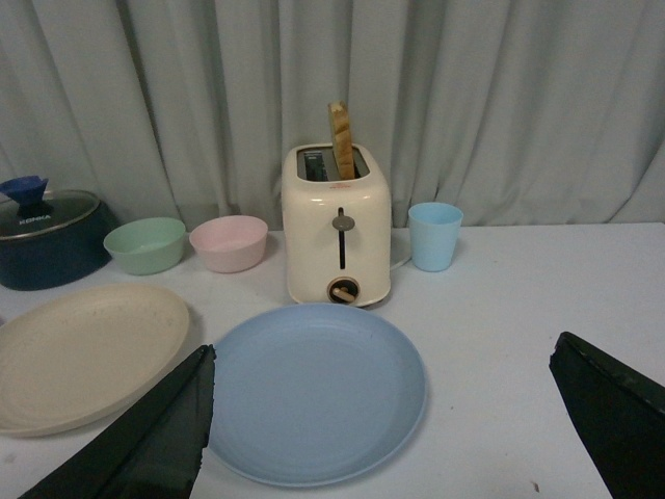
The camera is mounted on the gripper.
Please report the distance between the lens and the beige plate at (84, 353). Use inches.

The beige plate at (84, 353) sits about 18.3 inches away.

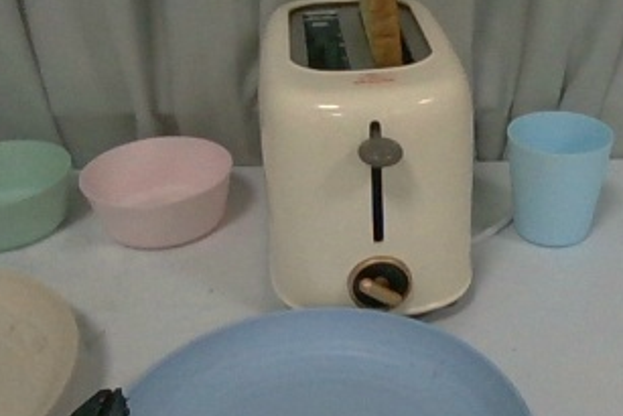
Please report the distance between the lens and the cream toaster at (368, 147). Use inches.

The cream toaster at (368, 147) sits about 17.5 inches away.

